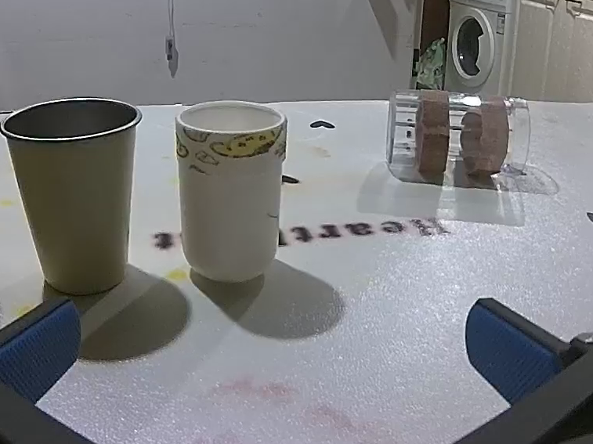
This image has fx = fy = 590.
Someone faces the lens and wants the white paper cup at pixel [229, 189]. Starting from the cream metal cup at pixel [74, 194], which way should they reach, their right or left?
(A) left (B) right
(A) left

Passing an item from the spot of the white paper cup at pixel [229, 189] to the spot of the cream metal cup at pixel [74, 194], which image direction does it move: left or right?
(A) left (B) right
(A) left

